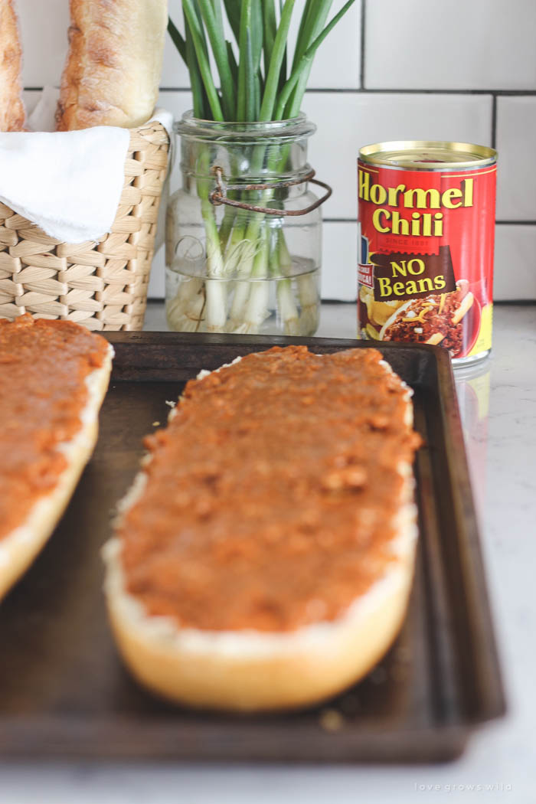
From the lens, the metal wire bail closure on jar near column 223, row 197 is about 0.72 m away.
The estimated depth of the hormel chili can near column 426, row 244 from the camera is 0.69 m.
The camera sees the metal can rim near column 426, row 145 at a depth of 0.73 m.
Taking depth into account, the halved baguette near column 257, row 650 and the metal can rim near column 426, row 145 are 0.36 m apart.
The nearer to the camera, of the glass mason jar near column 240, row 237 and the bread topped with chili near column 267, row 532, is the bread topped with chili.
The estimated depth of the halved baguette near column 257, row 650 from the camera is 0.47 m.
For pixel column 385, row 191 versus pixel column 501, row 63, the deeper object is pixel column 501, row 63.
